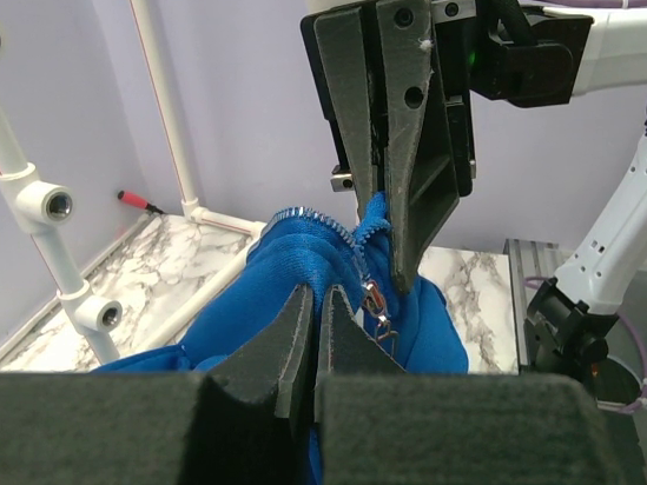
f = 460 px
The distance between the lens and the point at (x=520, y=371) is 61.9 centimeters.
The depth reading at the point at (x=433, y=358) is 19.6 centimeters.
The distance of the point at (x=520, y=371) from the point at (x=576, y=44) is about 45.9 centimeters.
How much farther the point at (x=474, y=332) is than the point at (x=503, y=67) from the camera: 39.6 centimeters.
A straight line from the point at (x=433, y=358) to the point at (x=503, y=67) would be 19.1 centimeters long.
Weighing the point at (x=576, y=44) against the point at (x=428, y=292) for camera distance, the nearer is the point at (x=428, y=292).
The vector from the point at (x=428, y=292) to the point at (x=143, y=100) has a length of 82.0 centimeters.
